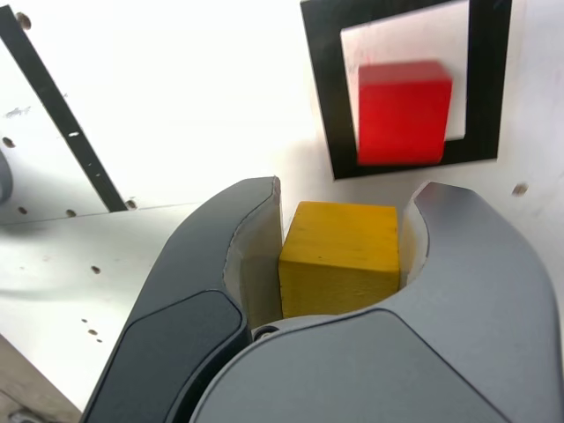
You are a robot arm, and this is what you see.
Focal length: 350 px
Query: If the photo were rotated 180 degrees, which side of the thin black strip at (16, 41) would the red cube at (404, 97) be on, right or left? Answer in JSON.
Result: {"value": "left"}
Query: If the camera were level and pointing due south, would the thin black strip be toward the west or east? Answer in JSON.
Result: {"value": "east"}
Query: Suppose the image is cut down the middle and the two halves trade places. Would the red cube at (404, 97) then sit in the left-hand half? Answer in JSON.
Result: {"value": "yes"}
